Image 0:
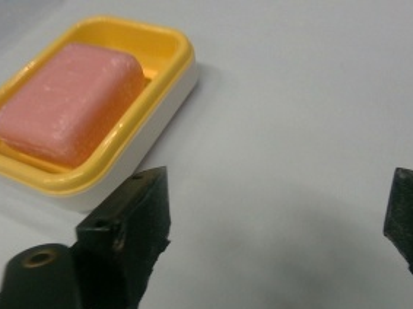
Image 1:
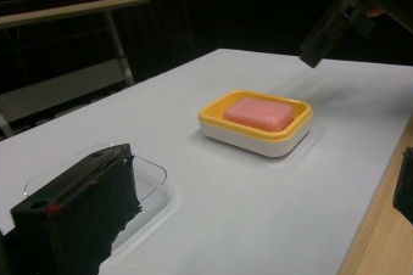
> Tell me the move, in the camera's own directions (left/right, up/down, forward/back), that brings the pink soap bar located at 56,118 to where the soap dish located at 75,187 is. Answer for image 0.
1.7 cm to the right, then 3.5 cm down, then 1.3 cm back.
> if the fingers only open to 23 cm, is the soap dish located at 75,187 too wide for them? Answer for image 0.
No.
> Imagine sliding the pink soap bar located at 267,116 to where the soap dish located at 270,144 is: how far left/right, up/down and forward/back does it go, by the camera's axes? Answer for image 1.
0.2 cm to the right, then 3.2 cm down, then 1.9 cm back.
